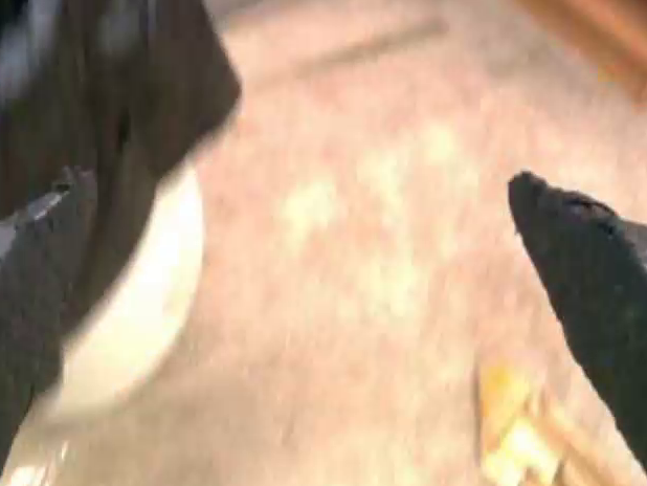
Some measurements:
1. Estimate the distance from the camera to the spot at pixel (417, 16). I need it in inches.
about 40.2 inches
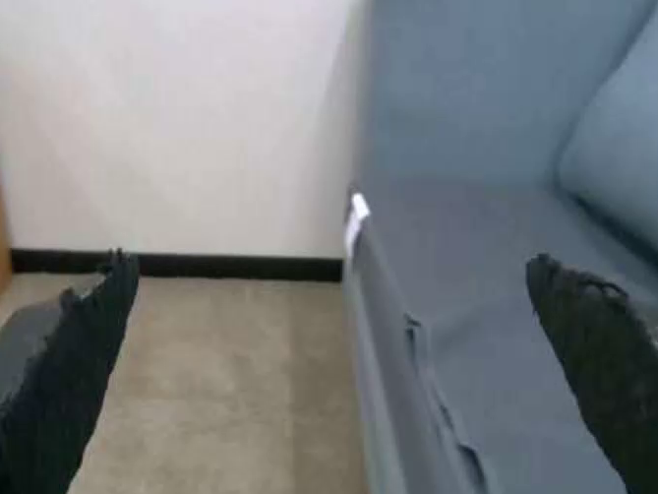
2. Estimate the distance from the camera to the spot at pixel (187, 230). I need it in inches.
about 45.6 inches
